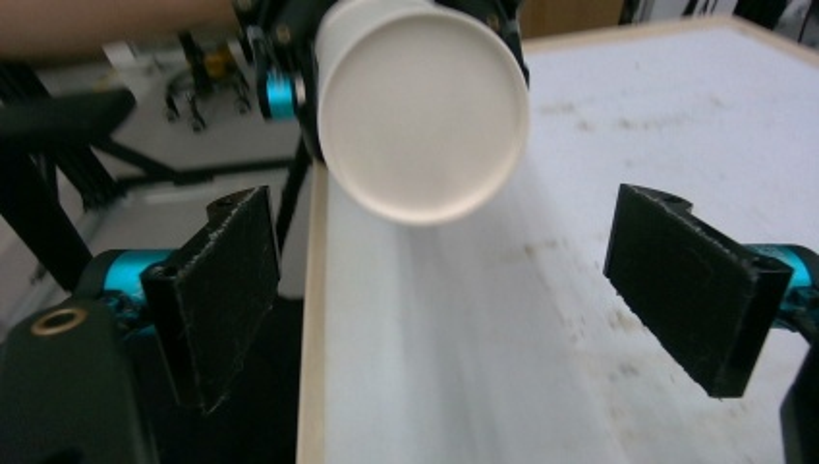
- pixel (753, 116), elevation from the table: 0 cm.
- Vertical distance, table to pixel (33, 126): 6 cm.
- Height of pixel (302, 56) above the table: 16 cm.
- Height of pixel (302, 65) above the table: 15 cm.
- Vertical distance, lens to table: 22 cm.
